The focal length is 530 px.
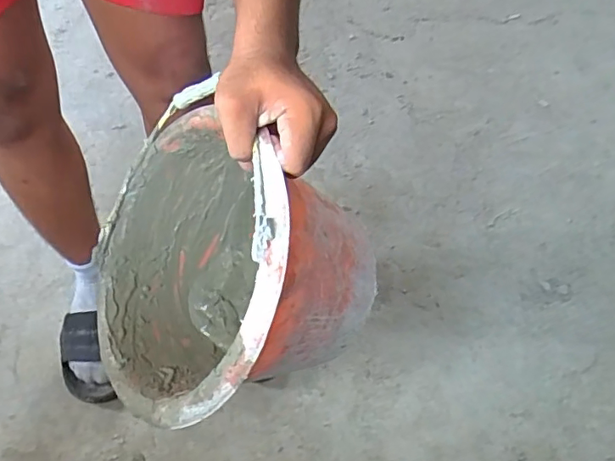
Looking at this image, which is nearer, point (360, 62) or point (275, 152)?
point (275, 152)

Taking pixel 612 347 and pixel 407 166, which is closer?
pixel 612 347

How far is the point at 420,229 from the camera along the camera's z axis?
1147 millimetres

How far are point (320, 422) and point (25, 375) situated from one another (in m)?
0.546

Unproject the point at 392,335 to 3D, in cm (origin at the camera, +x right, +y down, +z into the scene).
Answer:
(16.4, 20.3, 103.3)

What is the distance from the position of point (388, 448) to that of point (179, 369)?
20.55 inches

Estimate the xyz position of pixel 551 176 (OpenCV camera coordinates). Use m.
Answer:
(0.567, -0.125, 1.239)

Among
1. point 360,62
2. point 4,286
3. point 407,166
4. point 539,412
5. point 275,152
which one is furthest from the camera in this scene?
point 360,62

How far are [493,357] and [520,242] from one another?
282 mm

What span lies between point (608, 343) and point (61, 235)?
101.0cm

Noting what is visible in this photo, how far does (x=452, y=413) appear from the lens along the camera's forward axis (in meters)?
0.953

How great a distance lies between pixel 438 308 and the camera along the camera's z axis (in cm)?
106.7

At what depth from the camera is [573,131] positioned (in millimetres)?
1290

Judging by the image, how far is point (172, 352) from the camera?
0.560 m

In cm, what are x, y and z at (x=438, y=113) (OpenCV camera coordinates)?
(33.2, -29.7, 134.9)

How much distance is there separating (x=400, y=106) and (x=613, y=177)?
1.719 feet

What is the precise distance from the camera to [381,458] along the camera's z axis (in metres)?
0.910

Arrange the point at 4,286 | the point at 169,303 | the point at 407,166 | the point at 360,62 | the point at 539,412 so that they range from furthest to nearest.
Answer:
the point at 360,62
the point at 407,166
the point at 4,286
the point at 539,412
the point at 169,303

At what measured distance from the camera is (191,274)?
628mm

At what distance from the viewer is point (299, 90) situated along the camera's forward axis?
40.3cm

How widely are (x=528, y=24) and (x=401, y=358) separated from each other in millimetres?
1084

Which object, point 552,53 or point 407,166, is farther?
point 552,53

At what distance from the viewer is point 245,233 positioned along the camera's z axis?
64.7cm
